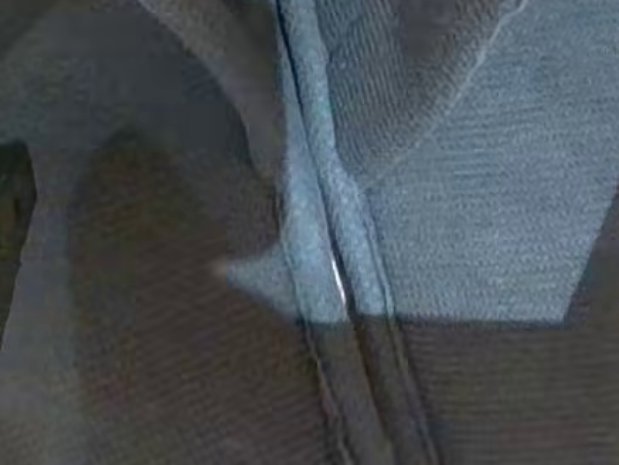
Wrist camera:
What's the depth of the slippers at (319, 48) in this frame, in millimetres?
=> Roughly 131 millimetres
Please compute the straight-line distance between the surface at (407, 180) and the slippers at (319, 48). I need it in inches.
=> Roughly 0.9 inches
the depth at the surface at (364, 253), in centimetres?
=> Roughly 12.8 centimetres
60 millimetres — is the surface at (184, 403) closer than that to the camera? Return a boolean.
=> False
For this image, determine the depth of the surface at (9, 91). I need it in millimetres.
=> Roughly 132 millimetres
